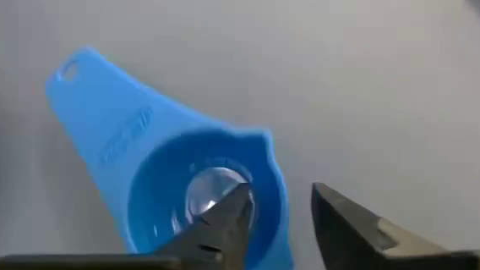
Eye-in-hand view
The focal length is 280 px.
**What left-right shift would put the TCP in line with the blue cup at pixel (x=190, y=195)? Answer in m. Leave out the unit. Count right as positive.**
-0.037

